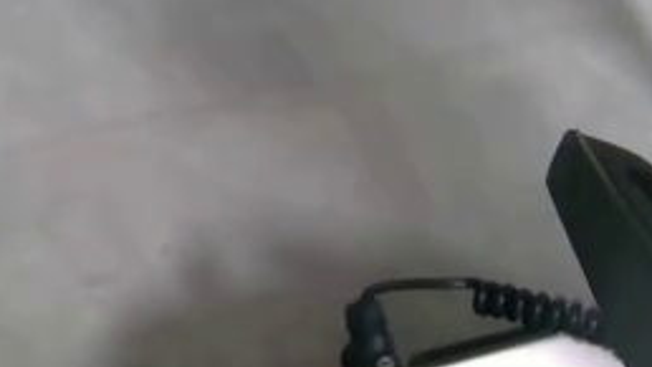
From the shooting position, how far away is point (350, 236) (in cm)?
74.7

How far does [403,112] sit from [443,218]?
0.105 meters

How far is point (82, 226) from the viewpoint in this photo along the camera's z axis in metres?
0.699

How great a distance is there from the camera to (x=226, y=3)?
2.553 feet

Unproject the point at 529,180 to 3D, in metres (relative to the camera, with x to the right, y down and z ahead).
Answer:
(0.182, -0.002, 0.795)

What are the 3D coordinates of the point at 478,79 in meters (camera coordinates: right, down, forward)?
(0.140, -0.097, 0.812)

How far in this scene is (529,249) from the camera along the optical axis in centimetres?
77.9

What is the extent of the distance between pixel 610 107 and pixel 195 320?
442 millimetres

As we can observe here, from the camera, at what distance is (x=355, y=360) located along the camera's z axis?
20.73 inches

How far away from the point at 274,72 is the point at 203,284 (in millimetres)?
210

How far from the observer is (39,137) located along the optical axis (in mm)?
709

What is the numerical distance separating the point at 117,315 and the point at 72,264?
6.0 cm

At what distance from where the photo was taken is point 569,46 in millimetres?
838

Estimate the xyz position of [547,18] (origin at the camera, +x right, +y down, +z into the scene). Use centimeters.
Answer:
(20.8, -15.8, 84.1)

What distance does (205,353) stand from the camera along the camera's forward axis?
69.4 cm

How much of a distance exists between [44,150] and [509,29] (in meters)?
0.456

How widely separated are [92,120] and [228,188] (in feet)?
0.454

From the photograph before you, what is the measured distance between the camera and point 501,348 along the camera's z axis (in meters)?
0.496
